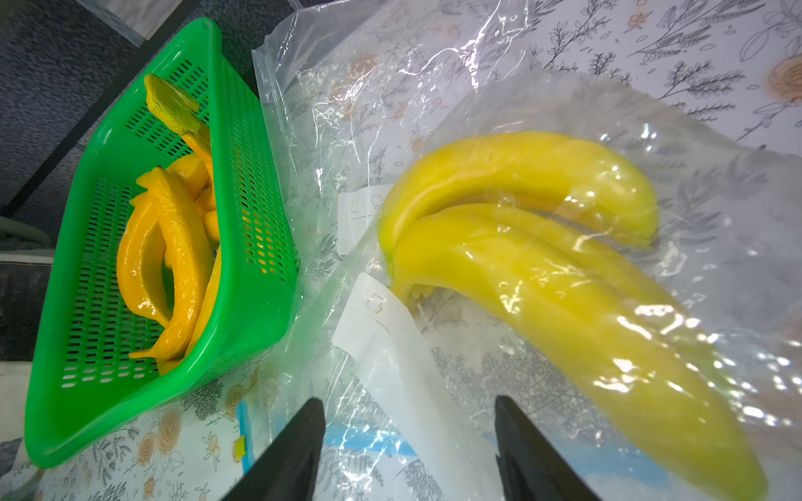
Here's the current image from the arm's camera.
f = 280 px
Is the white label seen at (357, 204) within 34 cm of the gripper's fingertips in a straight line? Yes
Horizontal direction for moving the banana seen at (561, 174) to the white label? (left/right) Left
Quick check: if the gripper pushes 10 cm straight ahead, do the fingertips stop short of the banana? No
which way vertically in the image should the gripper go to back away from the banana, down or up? Down
